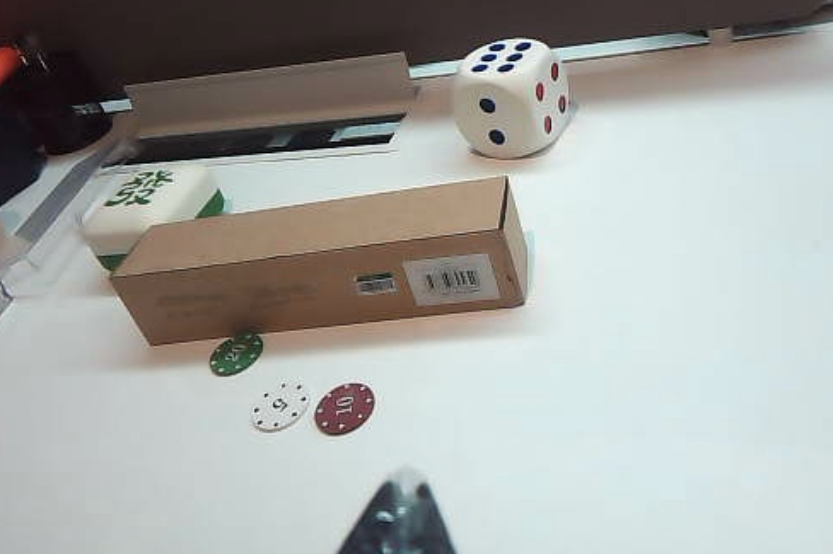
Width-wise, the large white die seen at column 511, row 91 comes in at 4.1in.
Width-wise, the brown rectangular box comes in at 3.5in.
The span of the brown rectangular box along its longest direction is 11.7in.
